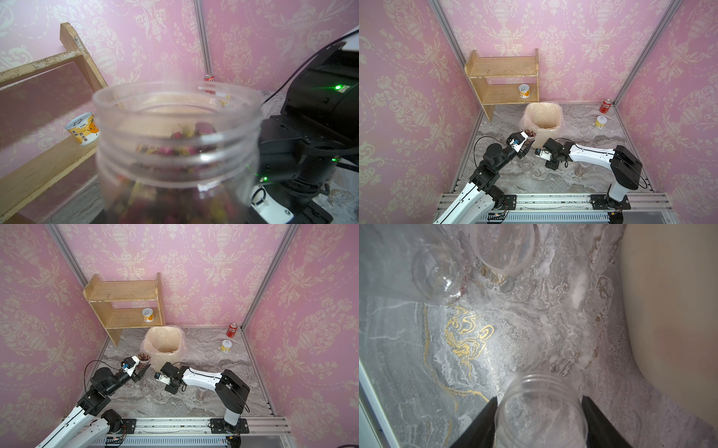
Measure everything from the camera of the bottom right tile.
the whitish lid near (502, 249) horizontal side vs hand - Left
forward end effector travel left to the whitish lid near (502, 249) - 8 cm
